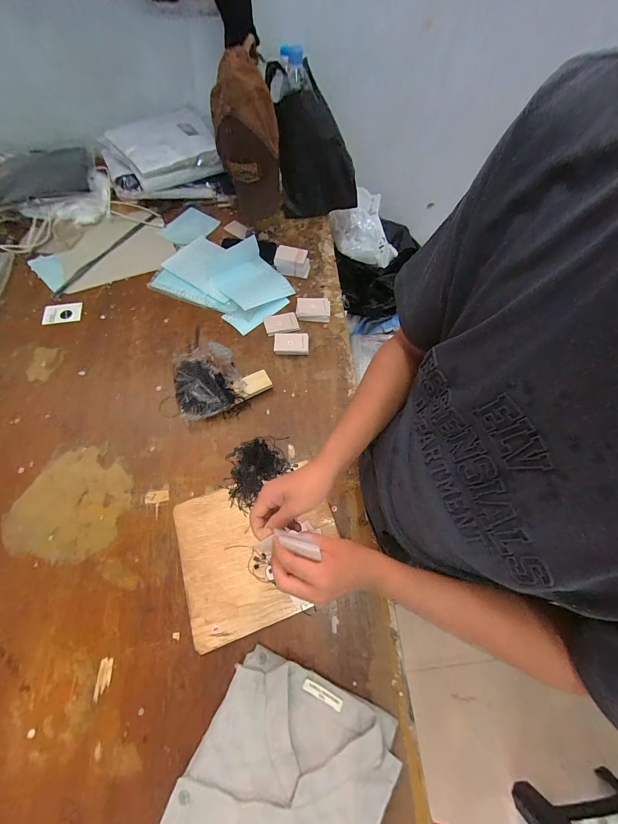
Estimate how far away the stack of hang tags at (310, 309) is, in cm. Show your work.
Edges: (295, 310), (330, 310)
True span ≈ 9.1 cm
Span in the image = 330 - 295 = 35 px
Focal length ≈ 300 px
Depth = focal length · true span / span in the image = 300 · 9.1 / 35 = 78.0 cm
